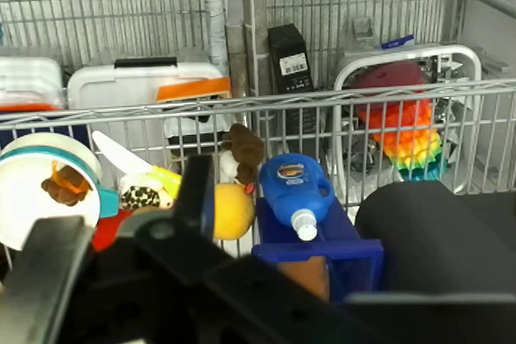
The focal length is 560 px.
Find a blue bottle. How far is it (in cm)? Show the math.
Location: (297, 190)
Edge pixels: (271, 209), (327, 180)
Size in pixels = sqrt((327 - 271)^2 + (209 - 180)^2) = 63 px
True size ≈ 6.9 cm
Depth = focal length * true size / size in pixels = 560 * 6.9 / 63 = 61.3 cm
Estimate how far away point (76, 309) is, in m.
0.096
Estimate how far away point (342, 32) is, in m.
1.265
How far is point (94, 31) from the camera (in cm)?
122.5
